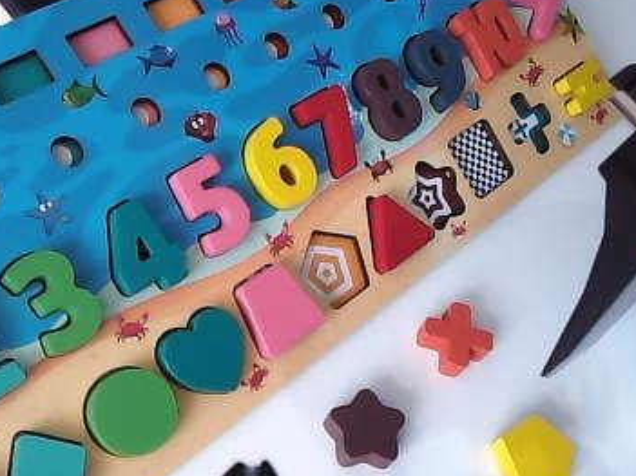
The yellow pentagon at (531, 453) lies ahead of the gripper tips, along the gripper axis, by 7.8 inches.
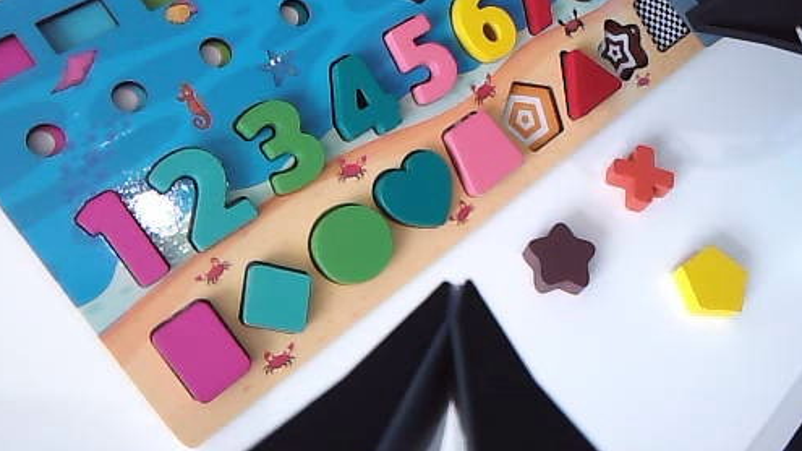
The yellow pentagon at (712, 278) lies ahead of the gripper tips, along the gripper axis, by 7.8 inches.
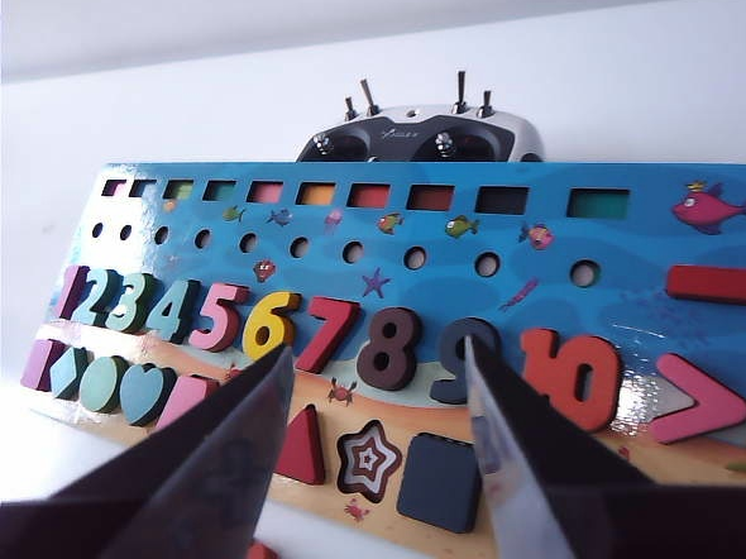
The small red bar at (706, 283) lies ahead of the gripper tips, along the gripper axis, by 3.1 inches.
